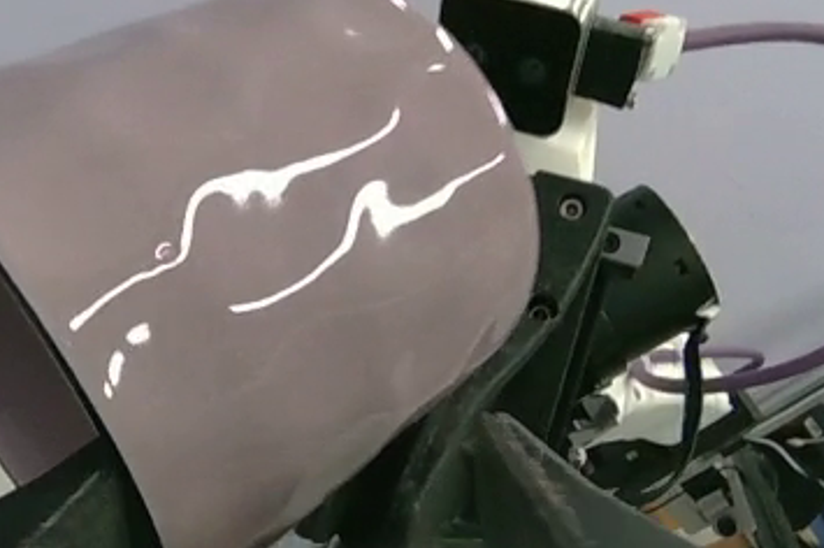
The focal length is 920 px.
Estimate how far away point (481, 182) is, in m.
0.147
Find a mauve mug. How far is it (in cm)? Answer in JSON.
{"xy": [226, 231], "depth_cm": 12.2}
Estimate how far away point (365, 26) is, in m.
0.146
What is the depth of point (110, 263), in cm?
11.3
